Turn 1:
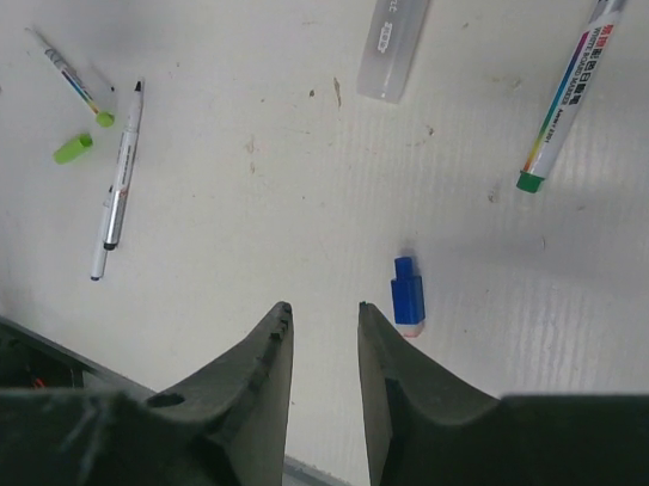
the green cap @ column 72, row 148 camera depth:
378 mm
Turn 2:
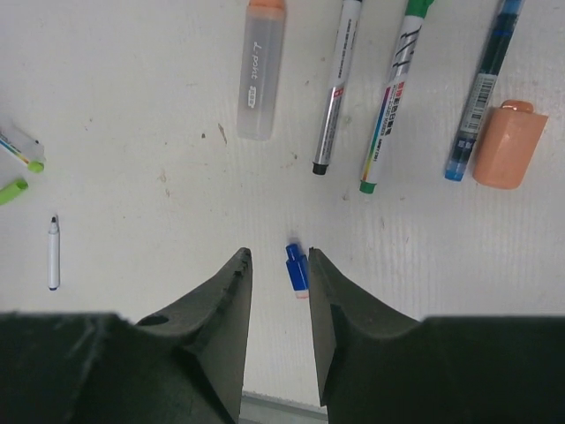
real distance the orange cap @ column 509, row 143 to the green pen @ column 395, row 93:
64 mm
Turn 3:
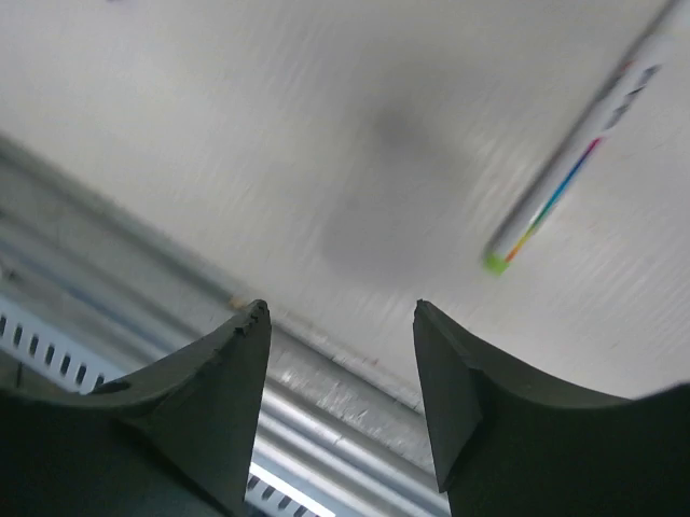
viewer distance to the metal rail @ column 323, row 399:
221 mm
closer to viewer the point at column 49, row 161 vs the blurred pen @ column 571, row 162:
the blurred pen @ column 571, row 162
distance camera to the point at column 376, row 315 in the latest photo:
200 mm
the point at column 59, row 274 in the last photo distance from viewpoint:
227 mm
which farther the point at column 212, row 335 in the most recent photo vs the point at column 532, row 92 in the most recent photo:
the point at column 532, row 92 in the most recent photo
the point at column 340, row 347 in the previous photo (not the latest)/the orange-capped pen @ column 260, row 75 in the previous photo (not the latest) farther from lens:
the orange-capped pen @ column 260, row 75 in the previous photo (not the latest)
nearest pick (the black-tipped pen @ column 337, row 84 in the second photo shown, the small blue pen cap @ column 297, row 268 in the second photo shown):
the black-tipped pen
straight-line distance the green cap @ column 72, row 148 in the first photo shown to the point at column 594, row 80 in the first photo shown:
367 mm
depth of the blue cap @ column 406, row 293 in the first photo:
230 mm
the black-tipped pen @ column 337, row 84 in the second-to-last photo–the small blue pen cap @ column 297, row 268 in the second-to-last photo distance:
125 mm
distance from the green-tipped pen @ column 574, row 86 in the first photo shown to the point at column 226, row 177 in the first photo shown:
201 mm
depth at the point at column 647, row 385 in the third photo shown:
187 mm
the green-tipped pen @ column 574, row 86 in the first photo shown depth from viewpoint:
181 mm
